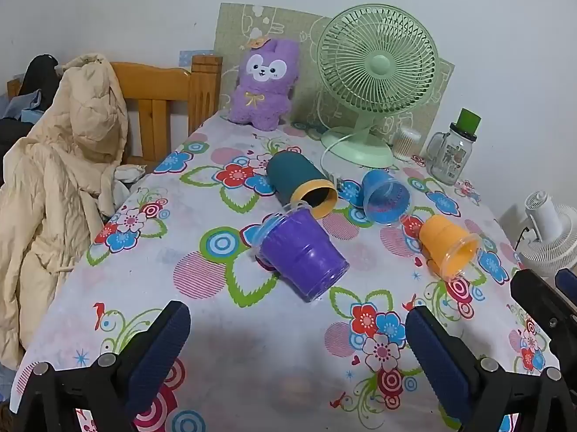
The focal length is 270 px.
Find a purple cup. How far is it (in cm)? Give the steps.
Location: (291, 240)
Endpoints: (279, 272), (323, 229)
Span in pixels = sqrt((323 - 279)^2 + (272 - 229)^2) = 62 px
True span: about 6.0 cm
Depth = focal length * true span / span in pixels = 270 * 6.0 / 62 = 26.1 cm
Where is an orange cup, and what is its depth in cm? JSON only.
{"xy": [451, 247], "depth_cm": 30.0}
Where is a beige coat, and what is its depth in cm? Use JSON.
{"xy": [91, 134], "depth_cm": 46.2}
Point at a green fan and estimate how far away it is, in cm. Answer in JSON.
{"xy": [376, 55], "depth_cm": 36.3}
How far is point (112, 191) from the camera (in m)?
0.52
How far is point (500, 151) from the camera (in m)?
0.64
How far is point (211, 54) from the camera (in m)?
0.55
